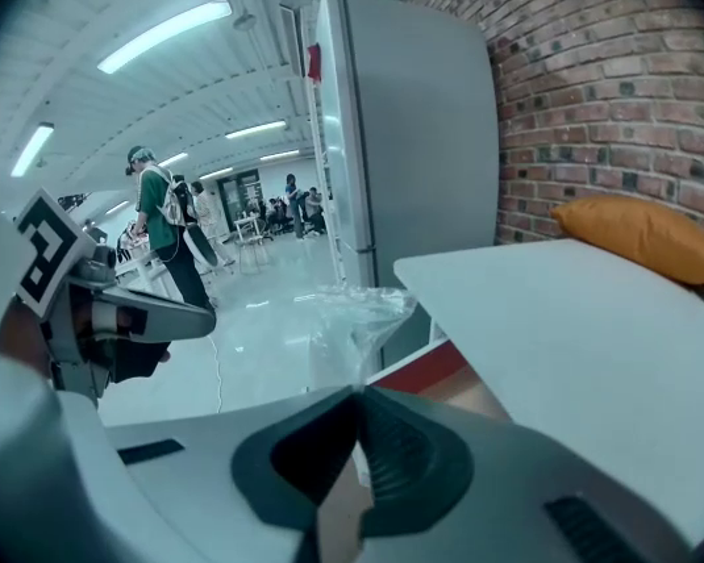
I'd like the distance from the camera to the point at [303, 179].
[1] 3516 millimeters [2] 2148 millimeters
1
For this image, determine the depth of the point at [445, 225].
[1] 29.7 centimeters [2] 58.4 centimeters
2
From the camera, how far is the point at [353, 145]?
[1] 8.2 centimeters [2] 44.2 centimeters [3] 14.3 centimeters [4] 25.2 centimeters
2
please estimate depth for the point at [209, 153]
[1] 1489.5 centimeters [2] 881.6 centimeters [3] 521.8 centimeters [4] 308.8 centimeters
4
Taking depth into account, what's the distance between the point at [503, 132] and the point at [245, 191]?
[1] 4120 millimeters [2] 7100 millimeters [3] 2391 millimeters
1
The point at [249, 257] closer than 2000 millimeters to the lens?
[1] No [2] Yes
1
